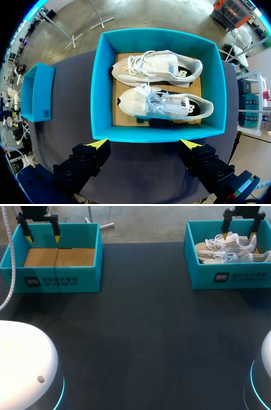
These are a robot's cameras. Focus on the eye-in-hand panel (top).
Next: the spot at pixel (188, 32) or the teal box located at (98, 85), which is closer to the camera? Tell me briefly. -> the teal box located at (98, 85)
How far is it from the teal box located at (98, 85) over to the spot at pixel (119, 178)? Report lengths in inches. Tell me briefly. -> 16.4 inches or so.
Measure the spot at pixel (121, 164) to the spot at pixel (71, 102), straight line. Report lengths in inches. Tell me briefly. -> Somewhere around 14.0 inches.
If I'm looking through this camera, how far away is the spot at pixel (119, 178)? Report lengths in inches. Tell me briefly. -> Depth: 13.3 inches.
